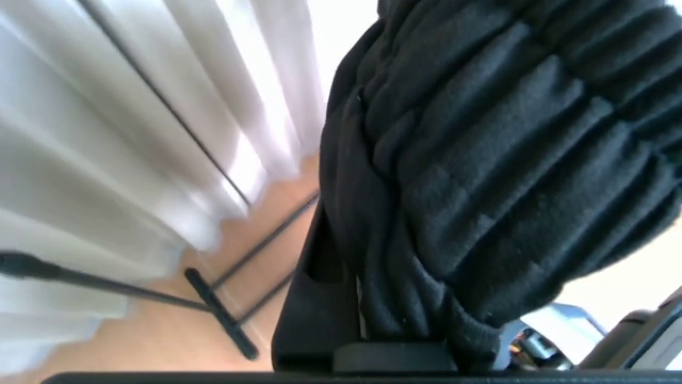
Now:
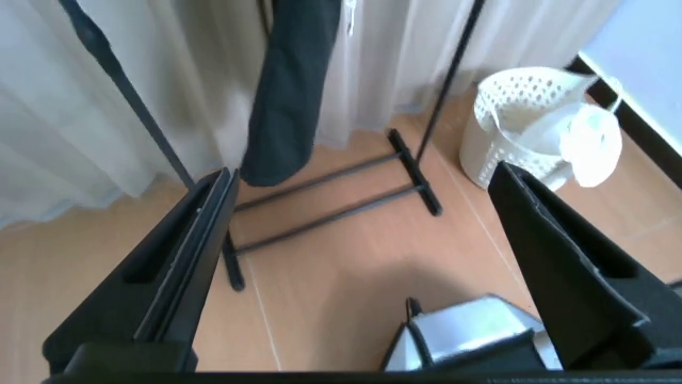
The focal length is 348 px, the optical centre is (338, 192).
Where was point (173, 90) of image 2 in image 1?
[113, 210]
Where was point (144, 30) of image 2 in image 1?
[60, 179]
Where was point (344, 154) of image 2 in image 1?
[303, 185]
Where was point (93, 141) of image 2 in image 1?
[52, 288]
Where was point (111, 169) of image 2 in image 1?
[82, 300]
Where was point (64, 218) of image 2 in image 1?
[52, 356]
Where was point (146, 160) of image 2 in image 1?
[113, 273]
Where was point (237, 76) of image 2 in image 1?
[172, 168]
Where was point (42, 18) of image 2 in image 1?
out of view
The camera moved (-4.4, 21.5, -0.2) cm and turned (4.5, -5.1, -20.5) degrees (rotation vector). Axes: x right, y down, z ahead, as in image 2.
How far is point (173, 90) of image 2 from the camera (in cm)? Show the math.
Same point in image 1: (113, 210)
Lens distortion: small
Corrected for the turn = (113, 210) rotated by (-4.5, 5.1, 20.5) degrees = (157, 165)
Parallax in y = 165 - 90 = 75 px
Pixels from centre = 165 - 192 = -27 px
Depth = (focal length · move down - pixels from centre · move ahead) / parallax = (348 · 21.5 - (-27) · (-0.2)) / 75 = (7482 - 5.4) / 75 = 7476.6 / 75 = 99.7 cm
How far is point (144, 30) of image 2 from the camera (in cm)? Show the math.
Same point in image 1: (60, 179)
Lens distortion: small
Corrected for the turn = (60, 179) rotated by (-4.5, 5.1, 20.5) degrees = (125, 121)
Parallax in y = 121 - 30 = 91 px
Pixels from centre = 121 - 192 = -71 px
Depth = (focal length · move down - pixels from centre · move ahead) / parallax = (348 · 21.5 - (-71) · (-0.2)) / 91 = (7482 - 14.2) / 91 = 7467.8 / 91 = 82.1 cm
